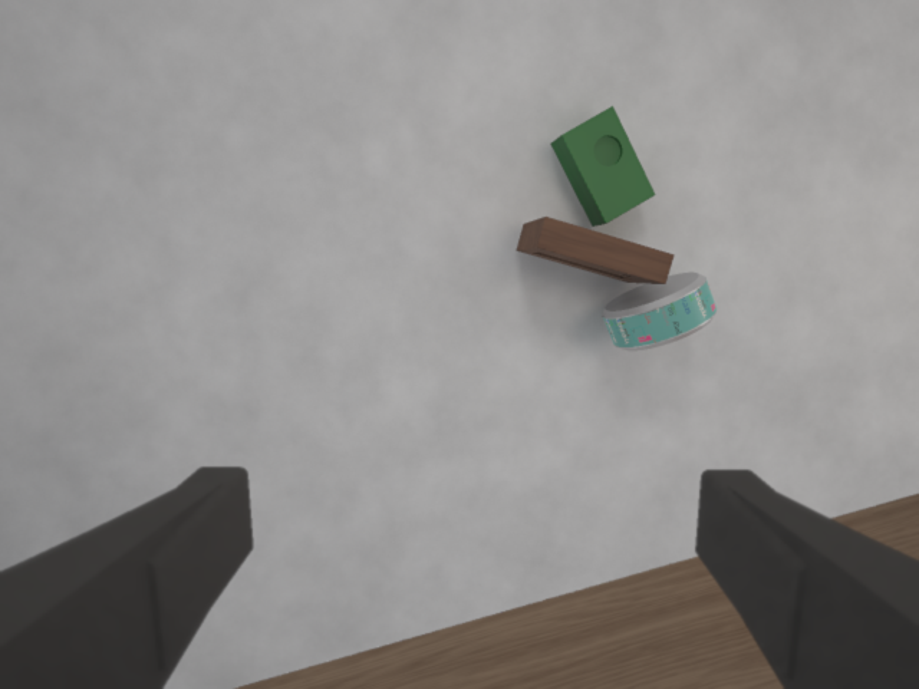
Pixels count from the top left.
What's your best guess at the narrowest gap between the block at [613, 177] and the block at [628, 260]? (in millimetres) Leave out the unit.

14

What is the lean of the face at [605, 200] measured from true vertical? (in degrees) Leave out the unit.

89

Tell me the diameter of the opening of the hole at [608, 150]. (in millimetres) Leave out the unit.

24

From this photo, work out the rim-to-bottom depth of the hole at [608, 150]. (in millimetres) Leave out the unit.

4

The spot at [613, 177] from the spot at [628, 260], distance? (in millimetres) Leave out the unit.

77

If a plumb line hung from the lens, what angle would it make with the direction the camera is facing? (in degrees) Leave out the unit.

10

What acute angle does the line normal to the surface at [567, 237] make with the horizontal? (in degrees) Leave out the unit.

90

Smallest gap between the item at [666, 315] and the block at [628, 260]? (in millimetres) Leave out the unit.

6

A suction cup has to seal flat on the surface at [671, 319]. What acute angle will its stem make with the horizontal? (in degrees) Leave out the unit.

76

